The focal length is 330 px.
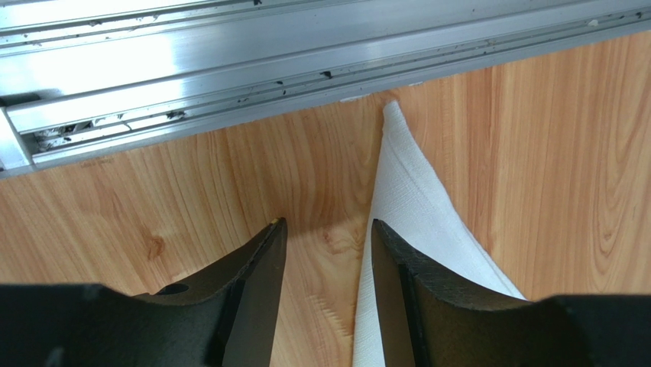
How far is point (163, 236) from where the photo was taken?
0.451 ft

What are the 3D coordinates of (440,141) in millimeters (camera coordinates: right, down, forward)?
(56, -23, 168)

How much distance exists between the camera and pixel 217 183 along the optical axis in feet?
0.453

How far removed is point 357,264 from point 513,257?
113 mm

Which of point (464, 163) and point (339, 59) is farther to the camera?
point (464, 163)

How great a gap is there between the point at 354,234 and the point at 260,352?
0.275ft

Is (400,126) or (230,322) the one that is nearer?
(230,322)

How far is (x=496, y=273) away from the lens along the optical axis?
207 mm

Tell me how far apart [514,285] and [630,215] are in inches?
4.33

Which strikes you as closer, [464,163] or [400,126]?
[400,126]

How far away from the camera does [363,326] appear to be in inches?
7.31

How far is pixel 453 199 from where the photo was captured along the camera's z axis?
0.183m

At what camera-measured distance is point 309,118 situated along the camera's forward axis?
0.142 m

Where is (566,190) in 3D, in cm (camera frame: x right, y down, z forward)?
(15.2, 0.3, 21.1)

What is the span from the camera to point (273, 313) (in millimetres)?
114

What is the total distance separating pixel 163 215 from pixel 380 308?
0.094 m

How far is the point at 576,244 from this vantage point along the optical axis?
0.762 ft
